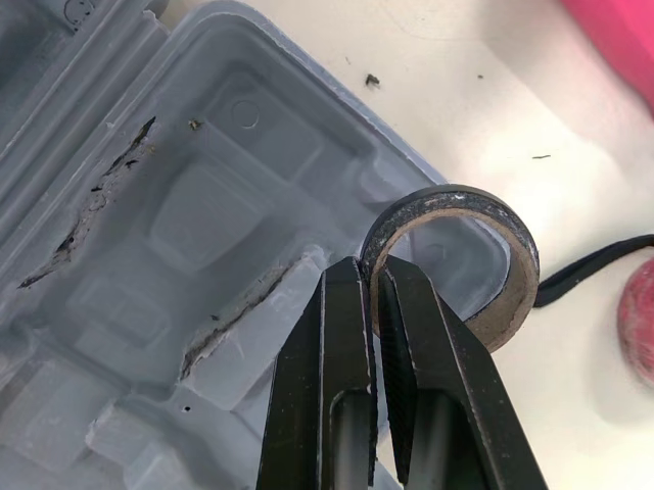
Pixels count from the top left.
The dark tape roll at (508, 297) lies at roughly 100 mm from the camera.
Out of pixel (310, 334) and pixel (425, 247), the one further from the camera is pixel (425, 247).
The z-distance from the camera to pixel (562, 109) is 140 mm.
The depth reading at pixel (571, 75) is 138 mm.
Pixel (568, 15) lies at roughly 133 mm from the camera.
